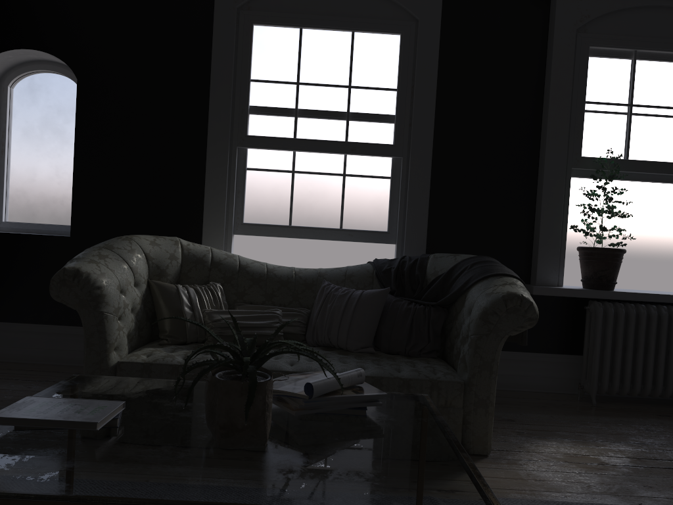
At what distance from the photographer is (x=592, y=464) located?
3.29 m

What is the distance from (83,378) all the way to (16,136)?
378 centimetres

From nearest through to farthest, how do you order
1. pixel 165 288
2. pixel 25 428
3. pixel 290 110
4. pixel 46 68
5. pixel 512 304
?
pixel 25 428 < pixel 512 304 < pixel 165 288 < pixel 290 110 < pixel 46 68

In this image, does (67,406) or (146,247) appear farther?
(146,247)

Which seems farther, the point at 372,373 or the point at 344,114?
the point at 344,114

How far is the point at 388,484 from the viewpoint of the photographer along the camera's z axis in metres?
1.46

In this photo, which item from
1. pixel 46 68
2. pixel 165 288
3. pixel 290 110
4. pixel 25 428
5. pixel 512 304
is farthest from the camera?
pixel 46 68

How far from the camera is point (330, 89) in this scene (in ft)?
15.8

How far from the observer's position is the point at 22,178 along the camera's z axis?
5.21 meters

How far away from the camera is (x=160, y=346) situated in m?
3.68

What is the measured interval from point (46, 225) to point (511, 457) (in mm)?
4280

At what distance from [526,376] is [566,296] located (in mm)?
790

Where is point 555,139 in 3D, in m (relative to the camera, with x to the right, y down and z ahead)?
(1.80, -1.03, 4.79)

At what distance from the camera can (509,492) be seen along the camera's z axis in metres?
2.84

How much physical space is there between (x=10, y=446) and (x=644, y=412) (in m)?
4.43

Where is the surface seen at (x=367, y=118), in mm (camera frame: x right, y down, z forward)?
(253, -1208, 4818)

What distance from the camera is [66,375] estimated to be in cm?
457

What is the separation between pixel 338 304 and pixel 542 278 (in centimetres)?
192

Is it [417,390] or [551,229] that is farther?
[551,229]

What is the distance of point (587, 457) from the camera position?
340 centimetres

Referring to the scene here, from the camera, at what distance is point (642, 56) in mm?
4835

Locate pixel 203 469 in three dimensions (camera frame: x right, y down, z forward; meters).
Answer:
(-0.34, 0.52, 1.48)

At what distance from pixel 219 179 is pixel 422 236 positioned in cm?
173
